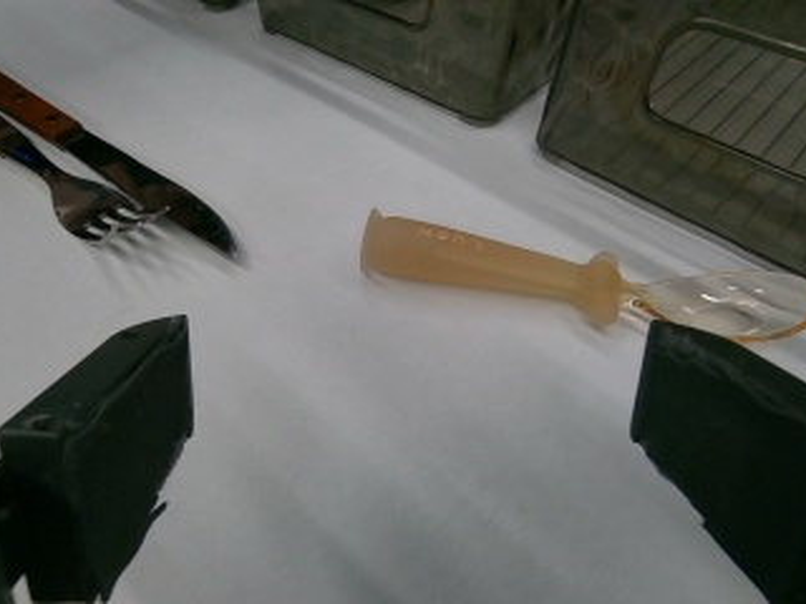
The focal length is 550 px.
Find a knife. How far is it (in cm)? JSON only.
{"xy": [144, 184], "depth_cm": 20.3}
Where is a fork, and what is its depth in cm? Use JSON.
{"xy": [96, 212], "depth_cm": 19.7}
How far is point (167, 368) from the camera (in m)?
0.081
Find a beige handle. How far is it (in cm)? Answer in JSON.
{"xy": [414, 250], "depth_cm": 17.0}
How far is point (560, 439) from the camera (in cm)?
14.1
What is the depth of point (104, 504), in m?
0.064
